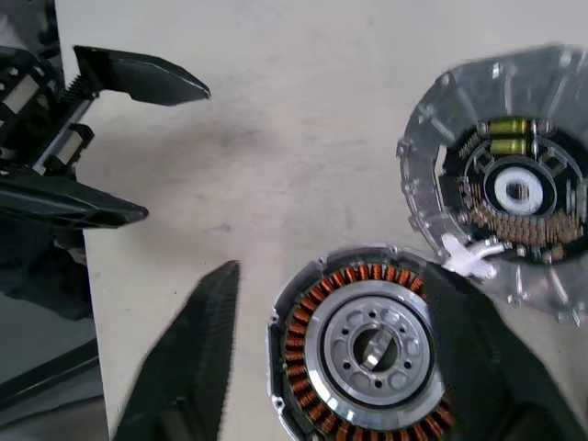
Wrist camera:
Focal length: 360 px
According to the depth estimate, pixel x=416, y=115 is 0.125 metres from the camera.
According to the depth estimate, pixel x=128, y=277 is 0.194 metres from the camera.
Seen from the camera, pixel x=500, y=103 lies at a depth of 0.106 metres.
